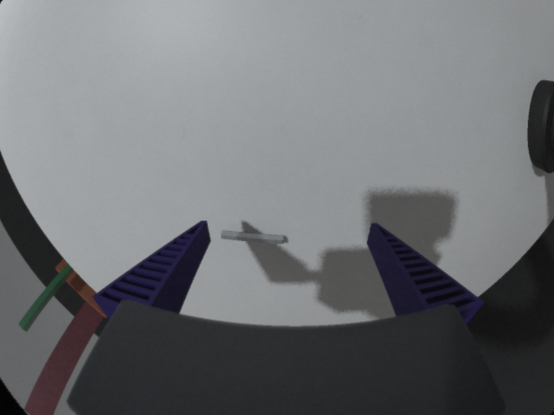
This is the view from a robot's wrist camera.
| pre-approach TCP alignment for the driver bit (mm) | left 24 / down 17 |
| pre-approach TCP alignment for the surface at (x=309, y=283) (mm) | right 16 / down 67 |
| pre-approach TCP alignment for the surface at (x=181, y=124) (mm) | left 62 / up 55 |
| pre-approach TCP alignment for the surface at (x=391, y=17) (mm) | right 56 / up 119 |
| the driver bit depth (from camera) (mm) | 134 |
